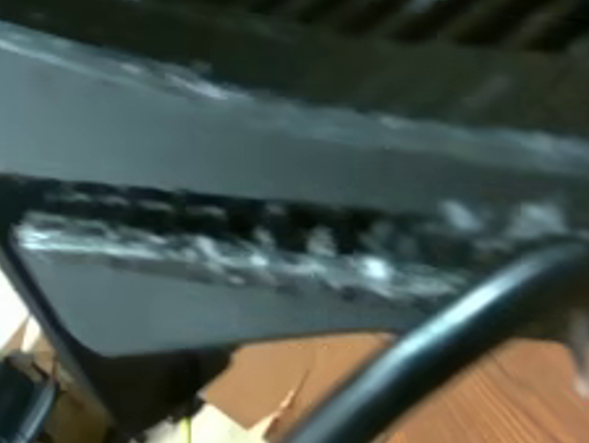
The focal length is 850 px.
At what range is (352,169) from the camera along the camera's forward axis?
2.61 inches

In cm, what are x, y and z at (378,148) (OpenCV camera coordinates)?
(0.6, -0.5, 6.3)

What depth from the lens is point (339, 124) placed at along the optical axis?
0.064 meters

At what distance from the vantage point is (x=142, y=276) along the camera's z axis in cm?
9.0

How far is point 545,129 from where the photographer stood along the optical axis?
0.059m

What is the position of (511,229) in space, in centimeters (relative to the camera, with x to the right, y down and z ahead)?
(1.5, 0.1, 6.4)

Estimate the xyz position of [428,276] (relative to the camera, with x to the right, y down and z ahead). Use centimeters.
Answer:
(1.1, 0.5, 7.1)

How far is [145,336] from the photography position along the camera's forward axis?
0.322 ft

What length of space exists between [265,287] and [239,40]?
24mm

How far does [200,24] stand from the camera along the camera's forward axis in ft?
0.236

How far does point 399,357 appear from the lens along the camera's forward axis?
0.070 meters

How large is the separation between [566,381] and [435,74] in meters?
0.681

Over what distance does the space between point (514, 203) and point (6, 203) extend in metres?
0.060

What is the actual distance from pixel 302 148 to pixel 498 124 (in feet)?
0.049

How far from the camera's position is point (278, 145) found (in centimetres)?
6.8

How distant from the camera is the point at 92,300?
0.320ft
